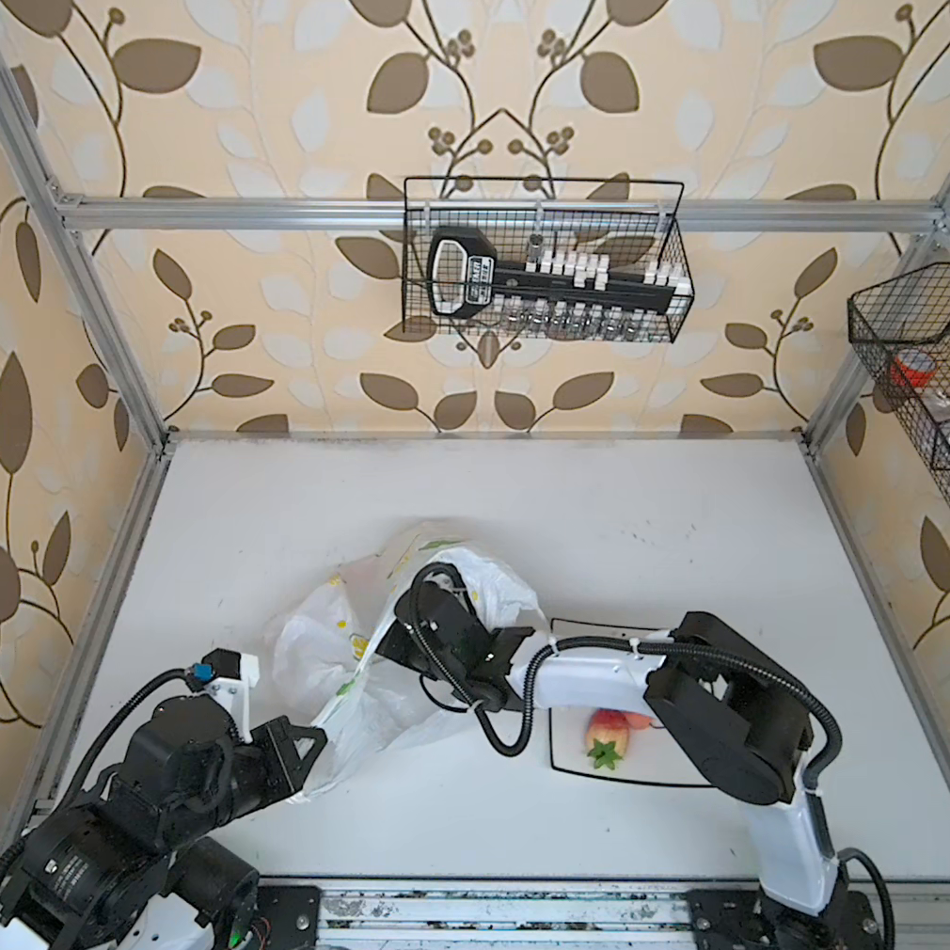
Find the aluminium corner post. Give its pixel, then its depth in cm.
(843, 394), 117.2 cm
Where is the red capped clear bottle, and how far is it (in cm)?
(916, 367), 89.2 cm
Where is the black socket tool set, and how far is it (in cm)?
(466, 279), 86.3 cm
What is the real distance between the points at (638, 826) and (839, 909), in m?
0.226
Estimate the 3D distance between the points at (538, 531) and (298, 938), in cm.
63.0
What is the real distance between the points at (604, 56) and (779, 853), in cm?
85.6
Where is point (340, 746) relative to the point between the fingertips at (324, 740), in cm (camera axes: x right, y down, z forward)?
1.0, 2.0, 4.3
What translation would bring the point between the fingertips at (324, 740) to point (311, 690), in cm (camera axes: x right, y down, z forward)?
-3.0, -2.6, 9.3
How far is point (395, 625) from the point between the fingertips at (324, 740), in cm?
13.7
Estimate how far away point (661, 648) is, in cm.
55.8
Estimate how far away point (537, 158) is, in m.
0.893
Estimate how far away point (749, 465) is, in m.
1.194
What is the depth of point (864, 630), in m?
0.995
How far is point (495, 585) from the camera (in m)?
0.797
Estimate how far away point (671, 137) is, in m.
0.874
